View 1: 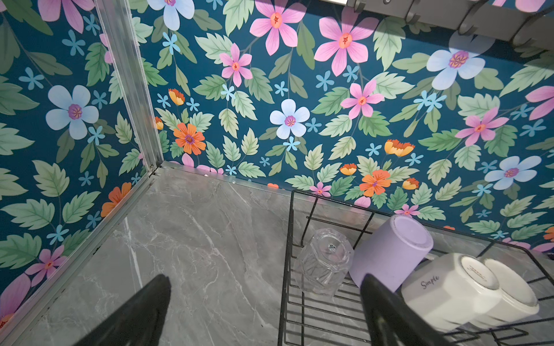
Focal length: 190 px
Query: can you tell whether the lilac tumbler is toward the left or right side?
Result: right
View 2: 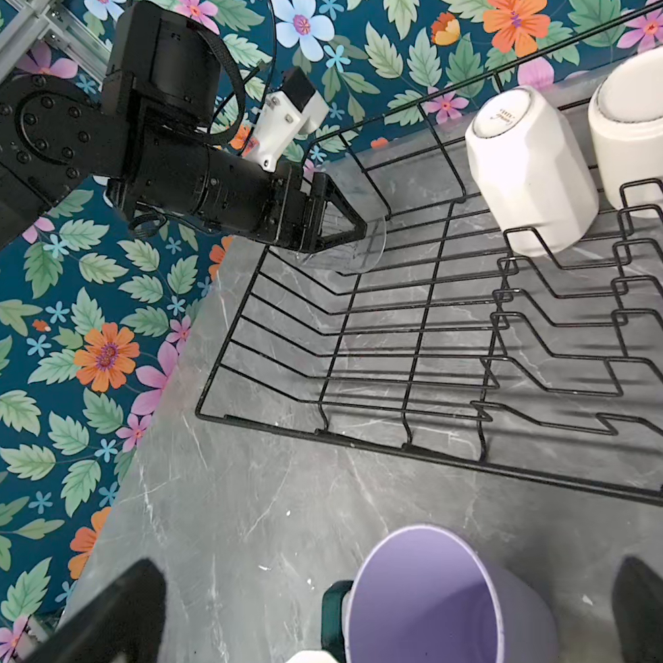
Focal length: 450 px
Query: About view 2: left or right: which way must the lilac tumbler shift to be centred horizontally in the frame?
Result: left
